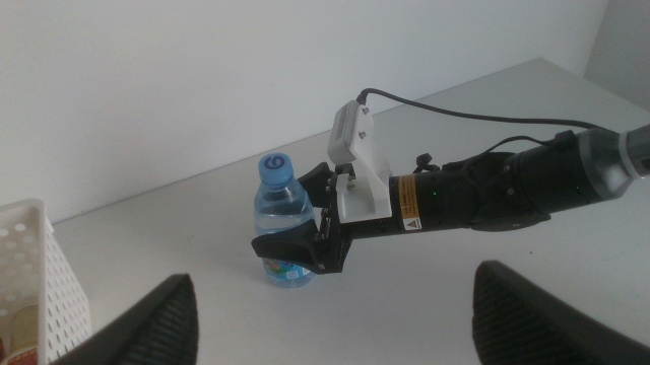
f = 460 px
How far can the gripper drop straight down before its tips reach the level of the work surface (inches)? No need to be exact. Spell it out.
Thirteen inches.
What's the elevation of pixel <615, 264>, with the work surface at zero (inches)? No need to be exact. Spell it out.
Zero inches.
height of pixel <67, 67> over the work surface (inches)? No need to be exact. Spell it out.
Eight inches.
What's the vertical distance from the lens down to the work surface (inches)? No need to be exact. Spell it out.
Seventeen inches.
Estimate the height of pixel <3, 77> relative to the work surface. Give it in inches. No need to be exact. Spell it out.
Eight inches.
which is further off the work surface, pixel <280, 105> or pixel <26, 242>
Pixel <26, 242>.
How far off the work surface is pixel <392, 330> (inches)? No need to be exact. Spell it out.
Zero inches.
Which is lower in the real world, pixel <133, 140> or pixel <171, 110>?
Pixel <133, 140>.
